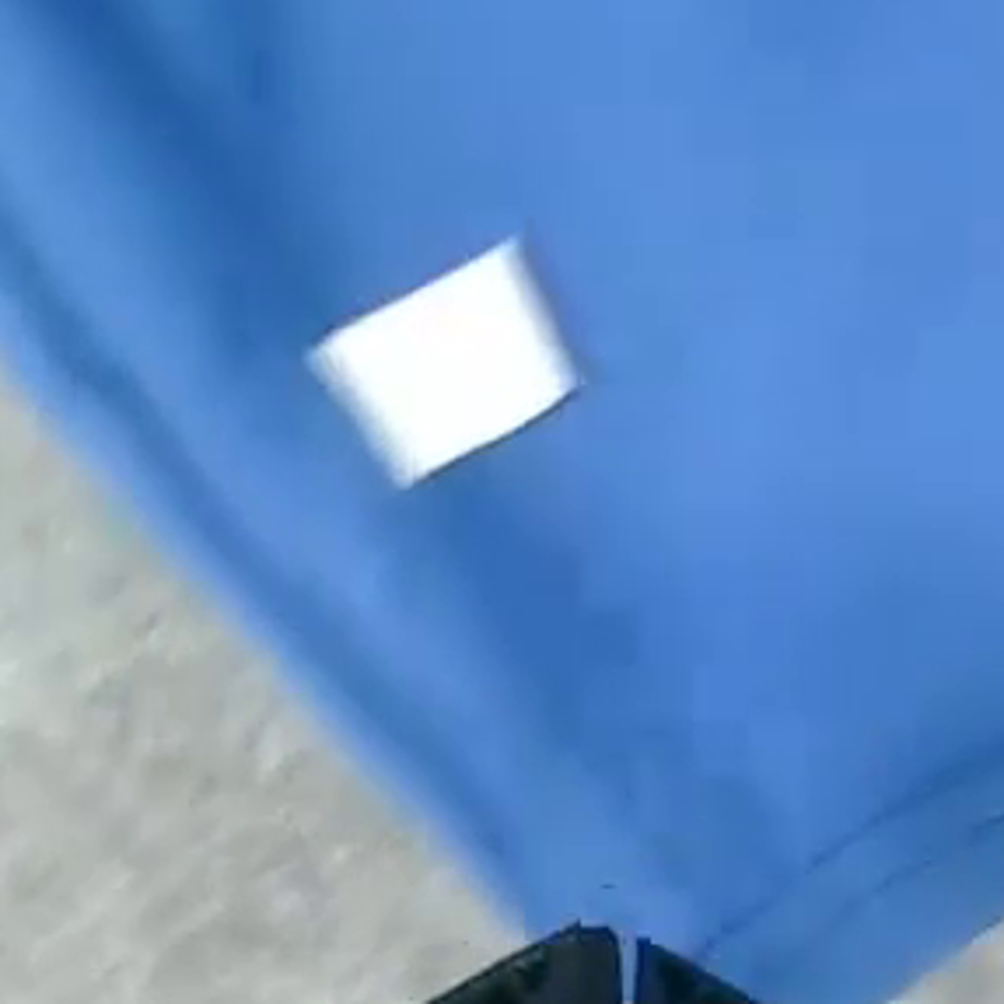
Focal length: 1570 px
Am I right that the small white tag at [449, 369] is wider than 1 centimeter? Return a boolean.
True

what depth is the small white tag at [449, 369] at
154 millimeters, roughly.

